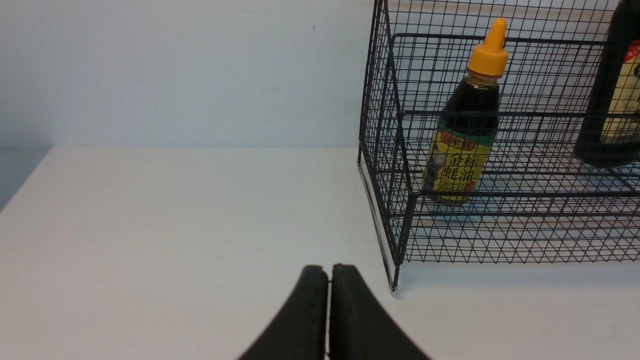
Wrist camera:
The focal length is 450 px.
<question>Distance of the orange pointed cap at column 490, row 57 relative to the surface at column 37, row 245? Tell me briefly.</question>
<answer>Approximately 46.8 cm.</answer>
<question>Depth to the orange pointed cap at column 490, row 57, please. Answer in a sentence.</question>
<answer>It's roughly 39.0 cm from the lens.</answer>
<question>depth of the surface at column 447, row 147
Tell me briefly.</question>
<answer>Around 43.9 cm.</answer>
<question>Please report the distance between the lens and the surface at column 167, row 194. Tell me briefly.</question>
<answer>Maybe 53.7 cm.</answer>
<question>What's the z-distance of the surface at column 458, row 157 from the camera? Answer in a sentence.</question>
<answer>Its depth is about 43.7 cm.</answer>
<question>Say whether the surface at column 569, row 28 is located less than 90 cm from the camera that shot this.</question>
<answer>Yes</answer>
<question>When you look at this picture and think about how far things are from the camera, which would you say is nearer, the surface at column 185, row 321 or the surface at column 37, row 245? Answer in a sentence.</question>
<answer>The surface at column 185, row 321 is closer.</answer>
<question>please estimate depth for the surface at column 105, row 79
Answer in a sentence.</question>
<answer>The camera is 56.7 cm from the surface at column 105, row 79.</answer>
